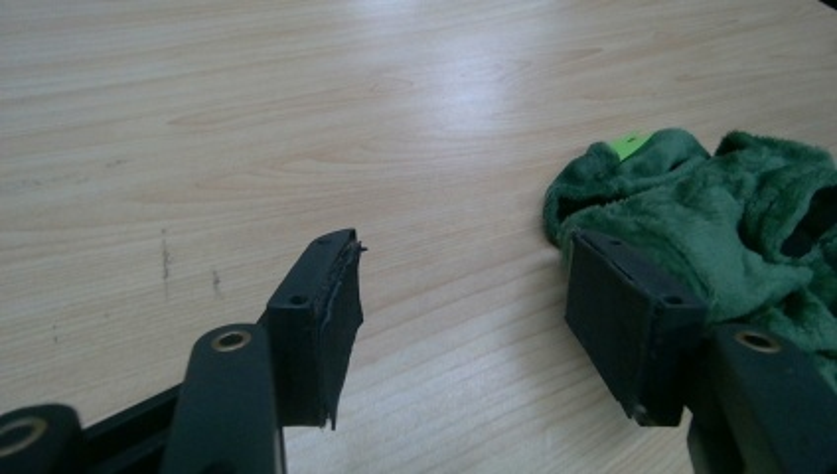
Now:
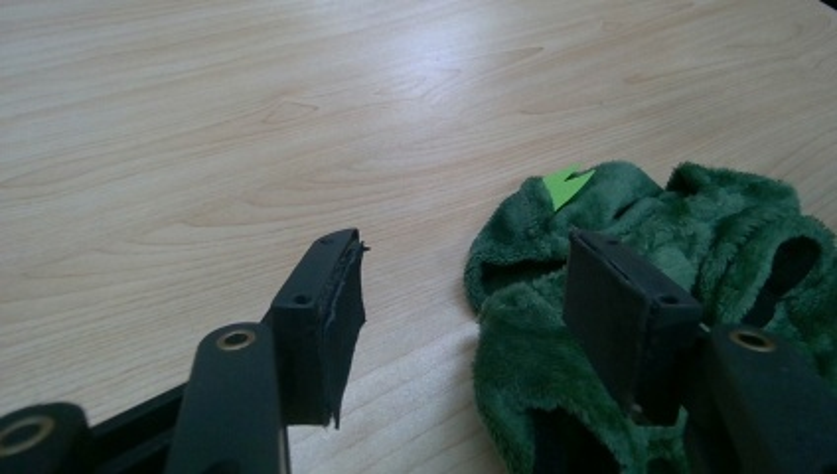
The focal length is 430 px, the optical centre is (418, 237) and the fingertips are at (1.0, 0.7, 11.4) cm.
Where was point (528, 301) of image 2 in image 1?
[603, 216]
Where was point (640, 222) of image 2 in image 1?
[694, 168]
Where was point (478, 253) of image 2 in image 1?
[556, 190]
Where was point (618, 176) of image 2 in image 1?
[674, 138]
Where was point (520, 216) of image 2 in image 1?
[589, 166]
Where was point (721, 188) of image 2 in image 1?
[765, 147]
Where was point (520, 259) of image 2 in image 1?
[592, 194]
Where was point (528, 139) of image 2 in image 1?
[591, 118]
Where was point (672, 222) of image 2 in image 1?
[722, 168]
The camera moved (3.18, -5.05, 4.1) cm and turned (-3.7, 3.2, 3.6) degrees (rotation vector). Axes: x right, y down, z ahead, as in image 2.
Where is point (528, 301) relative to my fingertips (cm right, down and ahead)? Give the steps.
Match in image 1: (603, 216)
Lens distortion: small
Without the rotation = (603, 216) rotated by (3.7, -3.2, -3.6) degrees = (574, 178)
Parallax in y = 178 − 301 = -123 px
Pixels from centre = 178 − 237 = -59 px
Depth = (focal length × move down − pixels from centre × move ahead) ÷ parallax = (430 × (-5.05) − (-59) × 4.1) ÷ (-123) = (-2171.5 − (-241.9)) ÷ (-123) = -1929.6 ÷ (-123) = 15.7 cm
Right of the camera = (x − centre x) × depth ÷ focal length = (528 − 418) × 15.7 ÷ 430 = 4.0 cm
Down from the camera = (y − centre y) × depth ÷ focal length = (301 − 237) × 15.7 ÷ 430 = 2.3 cm
Offset = (right, down, depth) − fingertips = (4.0, 2.3, 15.7) − (1.0, 0.7, 11.4) = (3.0, 1.6, 4.3) cm
If I closed now, would that point be between the fingertips? no
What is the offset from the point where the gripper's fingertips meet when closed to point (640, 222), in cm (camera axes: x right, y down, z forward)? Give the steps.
Match in image 1: (694, 168)
Lens distortion: small
Without the rotation = (694, 168) rotated by (3.7, -3.2, -3.6) degrees = (659, 126)
Parallax in y = 126 − 222 = -96 px
Pixels from centre = 126 − 237 = -111 px
Depth = (focal length × move down − pixels from centre × move ahead) ÷ parallax = (430 × (-5.05) − (-111) × 4.1) ÷ (-96) = (-2171.5 − (-455.1)) ÷ (-96) = -1716.4 ÷ (-96) = 17.9 cm
Right of the camera = (x − centre x) × depth ÷ focal length = (640 − 418) × 17.9 ÷ 430 = 9.2 cm
Down from the camera = (y − centre y) × depth ÷ focal length = (222 − 237) × 17.9 ÷ 430 = -0.6 cm
Offset = (right, down, depth) − fingertips = (9.2, -0.6, 17.9) − (1.0, 0.7, 11.4) = (8.2, -1.3, 6.5) cm
If I closed now, would that point be between the fingertips? no
